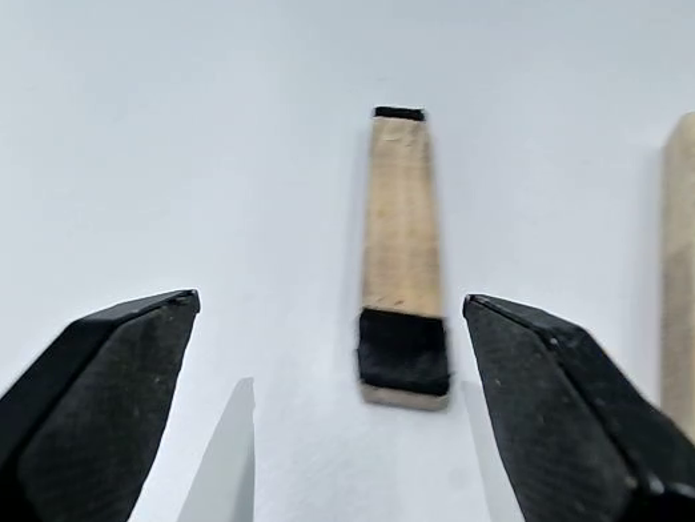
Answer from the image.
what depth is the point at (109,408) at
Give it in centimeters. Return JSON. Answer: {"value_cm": 6.2}
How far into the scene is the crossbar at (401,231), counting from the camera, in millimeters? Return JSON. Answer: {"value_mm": 127}
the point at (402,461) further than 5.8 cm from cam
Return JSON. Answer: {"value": true}
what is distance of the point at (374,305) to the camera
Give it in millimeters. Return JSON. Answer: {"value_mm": 112}
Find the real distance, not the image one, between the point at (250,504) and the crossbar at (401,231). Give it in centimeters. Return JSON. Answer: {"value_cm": 8.6}
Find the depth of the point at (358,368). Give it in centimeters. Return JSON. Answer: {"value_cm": 10.7}
